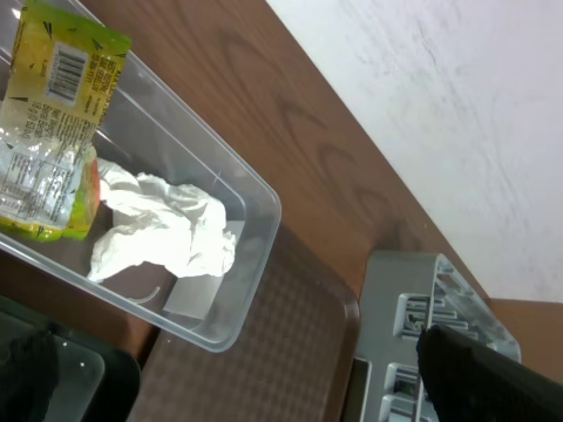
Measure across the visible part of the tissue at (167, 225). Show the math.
Physical span ~ 8.9 cm
Endpoints: (114, 221), (227, 231)
Span in pixels = sqrt((227 - 114)**2 + (231 - 221)**2) = 113 px
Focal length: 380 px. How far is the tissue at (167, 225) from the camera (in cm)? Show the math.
Depth = focal length * physical span / span in pixels = 380 * 8.9 / 113 = 29.9 cm
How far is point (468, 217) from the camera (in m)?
0.732
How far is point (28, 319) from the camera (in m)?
0.266
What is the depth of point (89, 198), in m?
0.254
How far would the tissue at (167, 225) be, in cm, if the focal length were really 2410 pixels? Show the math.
Depth = focal length * physical span / span in pixels = 2410 * 8.9 / 113 = 189.8 cm
